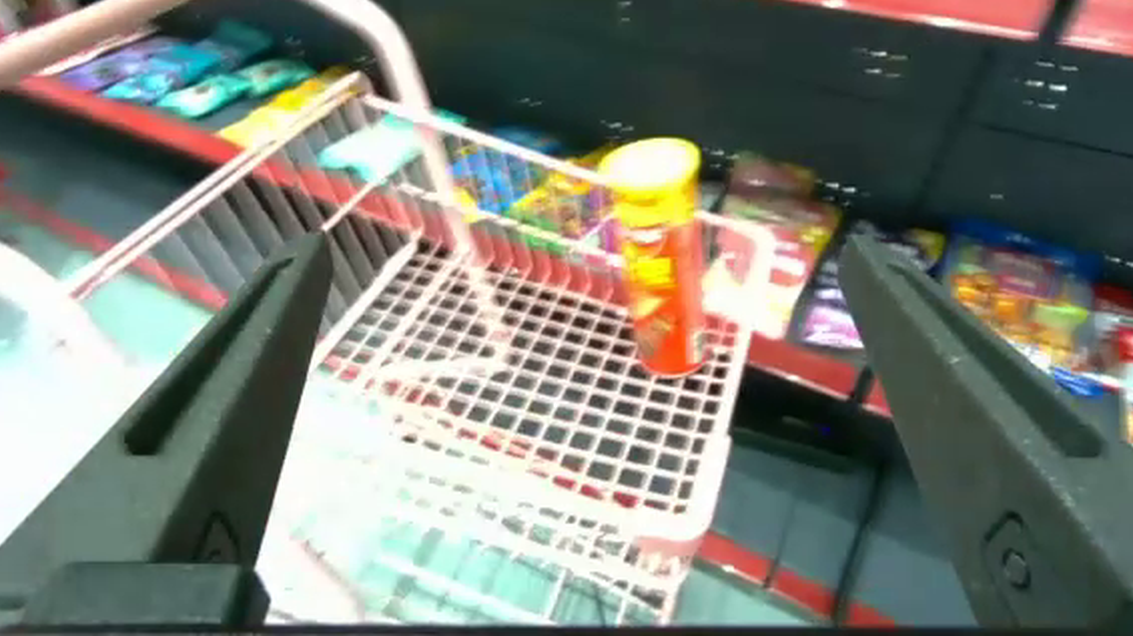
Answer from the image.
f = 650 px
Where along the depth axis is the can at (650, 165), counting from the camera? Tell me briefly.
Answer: Looks like 48.5 cm.
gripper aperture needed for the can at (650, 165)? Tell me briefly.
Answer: About 6.1 cm, judging by the image.
